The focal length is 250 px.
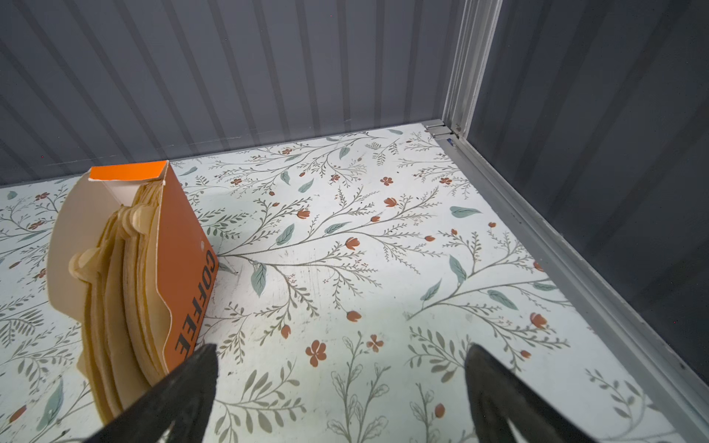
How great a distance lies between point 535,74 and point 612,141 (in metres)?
0.12

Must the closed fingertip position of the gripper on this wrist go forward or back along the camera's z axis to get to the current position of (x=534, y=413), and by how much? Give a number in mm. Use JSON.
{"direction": "back", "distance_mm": 30}

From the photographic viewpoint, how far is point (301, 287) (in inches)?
9.13

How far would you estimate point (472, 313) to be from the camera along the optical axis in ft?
0.66

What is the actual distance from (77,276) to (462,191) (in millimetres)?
344

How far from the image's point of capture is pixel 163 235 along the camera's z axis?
0.539 feet

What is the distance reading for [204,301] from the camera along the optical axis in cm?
21.8

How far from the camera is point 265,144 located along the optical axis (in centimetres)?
46.5

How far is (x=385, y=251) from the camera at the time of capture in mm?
252

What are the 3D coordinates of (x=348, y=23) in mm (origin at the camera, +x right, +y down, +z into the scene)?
(9, -264, 364)

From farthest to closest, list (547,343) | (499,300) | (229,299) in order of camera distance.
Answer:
(229,299) → (499,300) → (547,343)

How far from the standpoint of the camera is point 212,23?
1.122ft

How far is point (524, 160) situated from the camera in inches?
13.17

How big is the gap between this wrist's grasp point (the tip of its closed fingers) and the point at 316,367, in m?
0.11

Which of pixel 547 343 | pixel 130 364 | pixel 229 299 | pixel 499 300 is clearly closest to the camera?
pixel 130 364

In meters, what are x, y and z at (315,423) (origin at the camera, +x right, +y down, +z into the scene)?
(-0.017, 0.128, 0.162)

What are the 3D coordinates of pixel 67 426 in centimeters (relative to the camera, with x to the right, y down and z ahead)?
(-19.1, 13.8, 17.2)

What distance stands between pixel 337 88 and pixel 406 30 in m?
0.13

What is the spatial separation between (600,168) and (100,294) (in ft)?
1.36

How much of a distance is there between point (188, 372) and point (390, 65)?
17.74 inches

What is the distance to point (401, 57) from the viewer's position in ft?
1.32

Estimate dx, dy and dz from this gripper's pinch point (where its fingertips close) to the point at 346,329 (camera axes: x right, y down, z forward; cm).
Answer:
(0.4, 3.7, 10.8)

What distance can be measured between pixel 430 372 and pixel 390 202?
17.2 cm

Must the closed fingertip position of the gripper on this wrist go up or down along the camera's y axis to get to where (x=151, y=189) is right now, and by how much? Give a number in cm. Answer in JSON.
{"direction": "up", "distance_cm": 6.9}

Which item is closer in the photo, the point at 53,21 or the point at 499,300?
the point at 499,300

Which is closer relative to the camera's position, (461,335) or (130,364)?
(130,364)

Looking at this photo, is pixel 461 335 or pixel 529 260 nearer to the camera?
pixel 461 335
